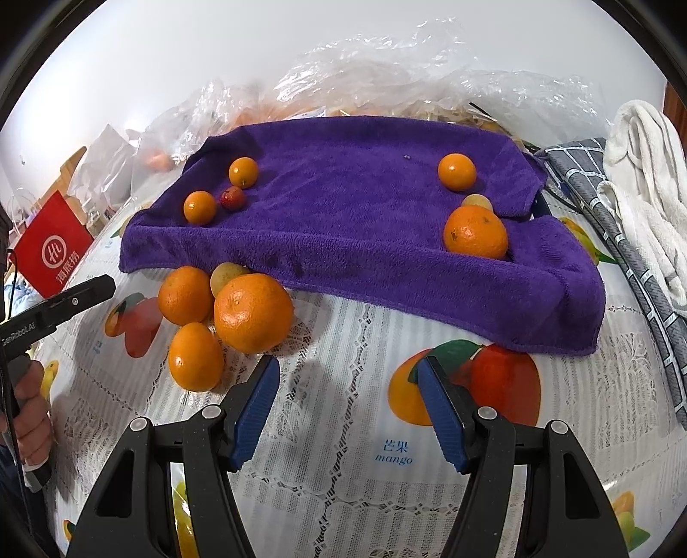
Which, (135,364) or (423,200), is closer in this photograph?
(135,364)

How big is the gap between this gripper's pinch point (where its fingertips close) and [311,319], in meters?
0.035

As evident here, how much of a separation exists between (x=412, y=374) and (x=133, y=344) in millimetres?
195

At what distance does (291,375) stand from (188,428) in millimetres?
70

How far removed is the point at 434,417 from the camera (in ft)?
0.291

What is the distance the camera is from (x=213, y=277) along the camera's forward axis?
0.480ft

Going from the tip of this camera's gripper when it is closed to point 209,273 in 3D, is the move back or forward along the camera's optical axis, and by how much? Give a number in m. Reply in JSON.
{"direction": "forward", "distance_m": 0.038}

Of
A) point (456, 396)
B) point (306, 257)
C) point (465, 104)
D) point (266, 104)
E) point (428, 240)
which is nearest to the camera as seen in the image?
point (456, 396)

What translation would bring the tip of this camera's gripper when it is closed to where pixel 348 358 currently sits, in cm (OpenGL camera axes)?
(-0.1, 0.3, -0.3)

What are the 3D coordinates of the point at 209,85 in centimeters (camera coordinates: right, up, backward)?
(-20.9, 31.1, -26.4)

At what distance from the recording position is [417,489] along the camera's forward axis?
9.0cm

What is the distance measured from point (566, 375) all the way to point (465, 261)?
0.093 meters

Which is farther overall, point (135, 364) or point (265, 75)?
point (265, 75)

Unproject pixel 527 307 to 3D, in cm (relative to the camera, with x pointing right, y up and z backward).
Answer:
(8.9, -0.8, -11.0)

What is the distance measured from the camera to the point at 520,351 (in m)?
0.119

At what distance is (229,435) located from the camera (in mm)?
66

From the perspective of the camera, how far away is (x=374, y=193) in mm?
203

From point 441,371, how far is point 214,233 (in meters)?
0.147

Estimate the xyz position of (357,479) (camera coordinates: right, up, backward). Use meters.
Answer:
(0.004, -0.083, -0.096)

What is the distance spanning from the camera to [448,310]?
5.21 inches

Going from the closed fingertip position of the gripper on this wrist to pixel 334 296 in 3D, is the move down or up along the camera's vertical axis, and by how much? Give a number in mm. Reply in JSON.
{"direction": "up", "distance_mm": 34}

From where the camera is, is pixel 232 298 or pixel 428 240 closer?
pixel 232 298

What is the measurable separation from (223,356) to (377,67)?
13.98 inches

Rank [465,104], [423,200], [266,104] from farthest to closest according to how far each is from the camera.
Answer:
[266,104]
[465,104]
[423,200]

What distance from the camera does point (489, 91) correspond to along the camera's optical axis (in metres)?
0.183

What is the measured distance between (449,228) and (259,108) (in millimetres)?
319

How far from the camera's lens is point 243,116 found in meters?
0.282
